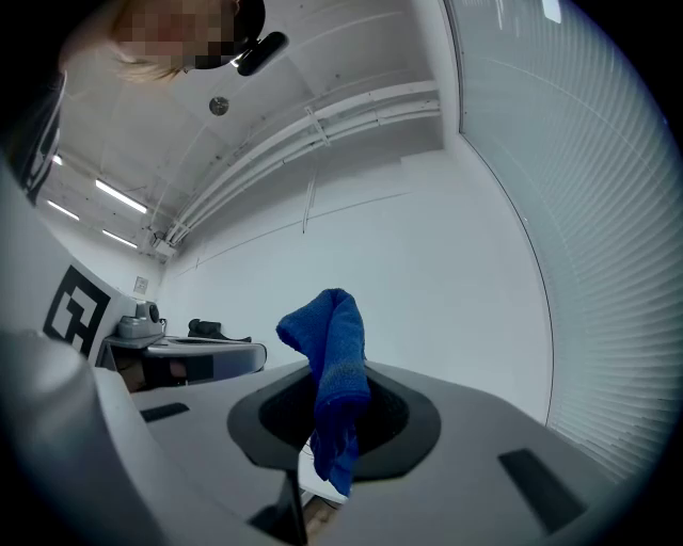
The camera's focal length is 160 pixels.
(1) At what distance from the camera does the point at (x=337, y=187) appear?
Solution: Close to 135 cm.
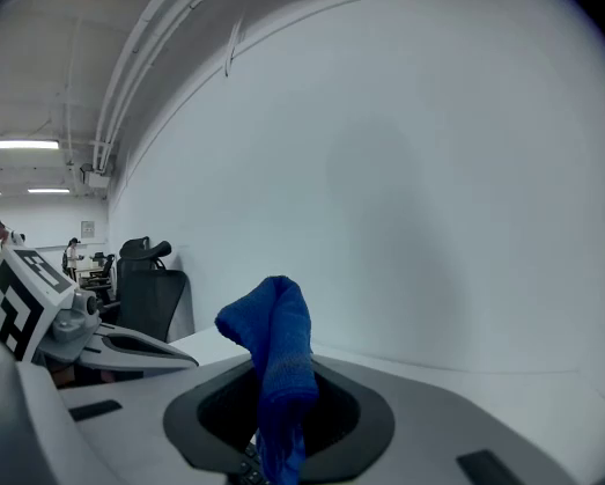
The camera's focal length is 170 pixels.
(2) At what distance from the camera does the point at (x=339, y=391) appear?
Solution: Close to 6 cm.
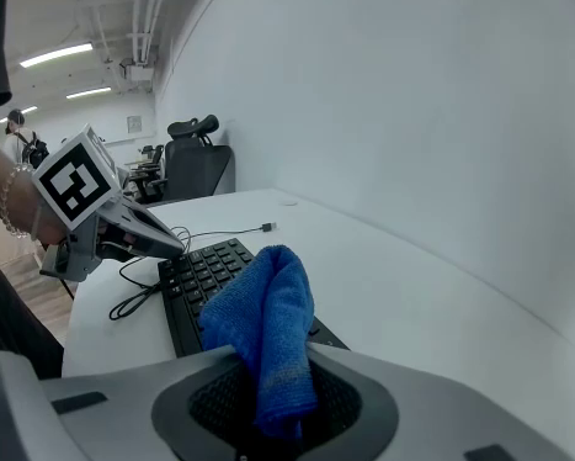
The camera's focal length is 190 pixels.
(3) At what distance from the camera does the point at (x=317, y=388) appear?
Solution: Close to 6 cm.
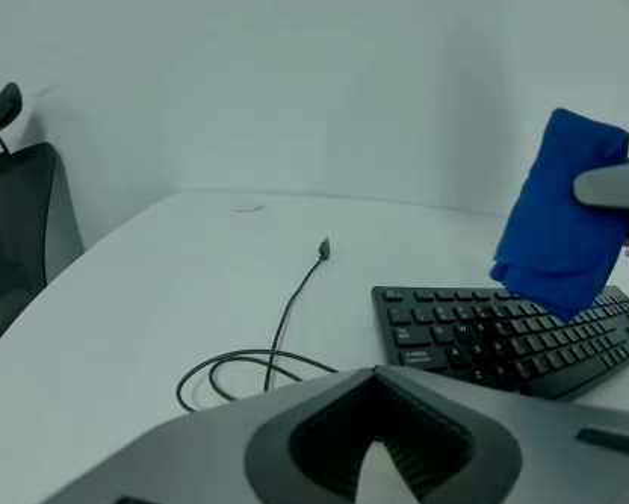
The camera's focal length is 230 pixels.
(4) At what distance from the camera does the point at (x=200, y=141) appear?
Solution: Close to 44 cm.
